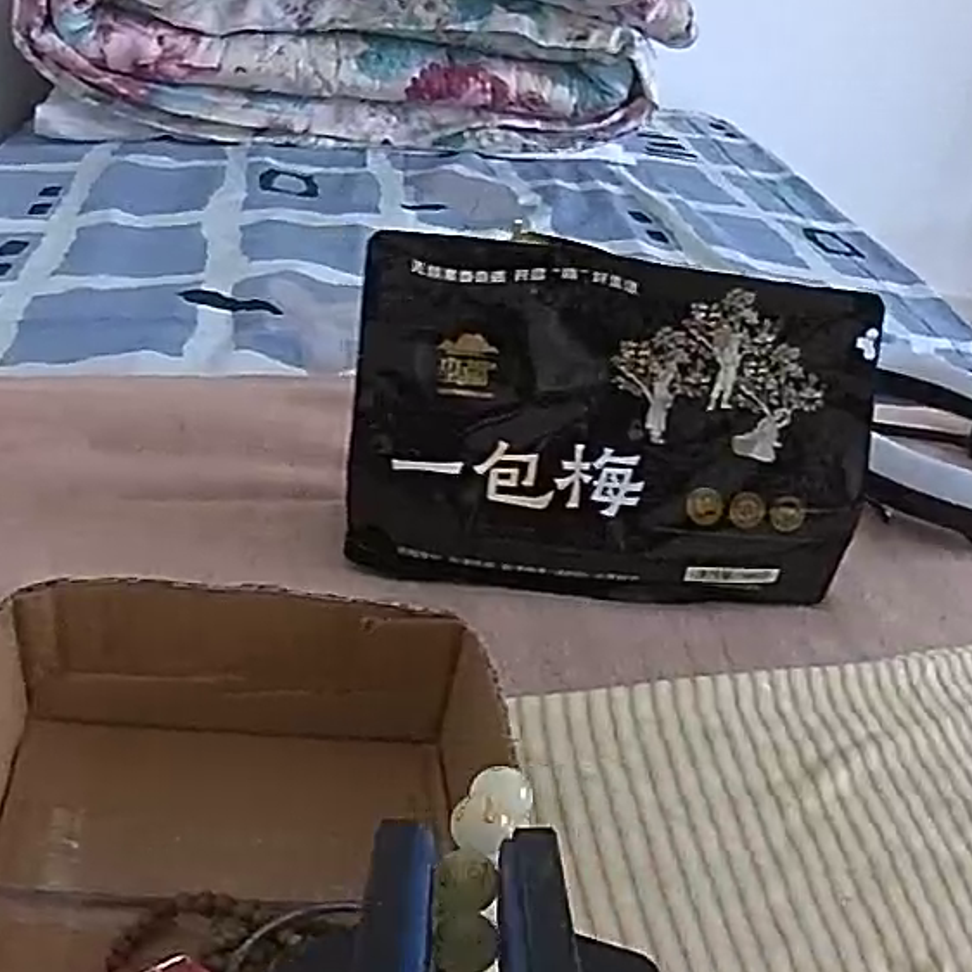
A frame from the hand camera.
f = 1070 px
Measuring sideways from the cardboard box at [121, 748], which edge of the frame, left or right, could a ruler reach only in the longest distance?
Right.
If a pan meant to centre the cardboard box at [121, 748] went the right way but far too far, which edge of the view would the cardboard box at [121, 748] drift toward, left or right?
Right.
